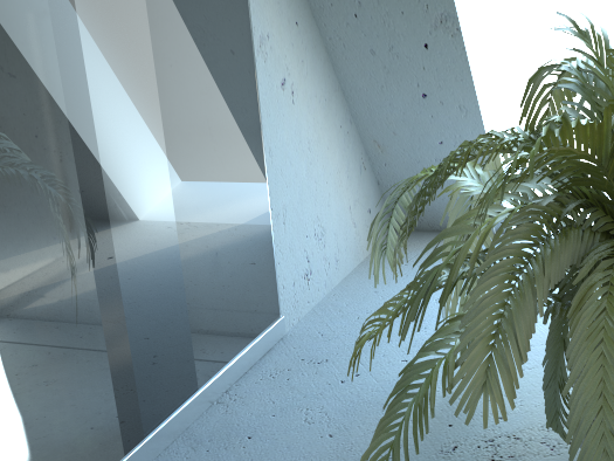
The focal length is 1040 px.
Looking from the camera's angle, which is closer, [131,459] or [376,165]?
[131,459]

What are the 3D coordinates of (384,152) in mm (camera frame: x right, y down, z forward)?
(255, -254, 3444)

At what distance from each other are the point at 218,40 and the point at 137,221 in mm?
548

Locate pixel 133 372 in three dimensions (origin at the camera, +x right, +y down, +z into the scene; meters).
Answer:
(-0.37, 0.30, 2.19)

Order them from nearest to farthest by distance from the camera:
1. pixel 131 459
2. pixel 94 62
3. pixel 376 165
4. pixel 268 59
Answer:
1. pixel 94 62
2. pixel 131 459
3. pixel 268 59
4. pixel 376 165

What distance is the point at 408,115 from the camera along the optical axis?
326cm

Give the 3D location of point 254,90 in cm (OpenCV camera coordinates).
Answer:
(-13, -35, 269)

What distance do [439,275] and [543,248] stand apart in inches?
7.5

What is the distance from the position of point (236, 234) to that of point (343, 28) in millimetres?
770

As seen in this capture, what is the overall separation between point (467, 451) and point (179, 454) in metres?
0.64

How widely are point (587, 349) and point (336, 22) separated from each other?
5.38 ft

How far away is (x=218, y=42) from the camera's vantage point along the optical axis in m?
2.50

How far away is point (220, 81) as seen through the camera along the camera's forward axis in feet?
8.26

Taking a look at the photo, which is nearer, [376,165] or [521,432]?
[521,432]

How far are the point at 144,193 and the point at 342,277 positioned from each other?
121 centimetres

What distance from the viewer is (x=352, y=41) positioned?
3062 mm

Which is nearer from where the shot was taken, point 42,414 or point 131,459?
point 42,414

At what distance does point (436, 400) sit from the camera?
2.43 m

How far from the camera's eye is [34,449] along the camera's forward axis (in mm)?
1890

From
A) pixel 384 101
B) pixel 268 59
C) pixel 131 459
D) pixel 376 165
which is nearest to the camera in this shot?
pixel 131 459

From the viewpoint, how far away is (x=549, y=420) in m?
1.89

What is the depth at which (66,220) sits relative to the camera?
197 centimetres

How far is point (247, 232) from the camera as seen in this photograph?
8.78ft
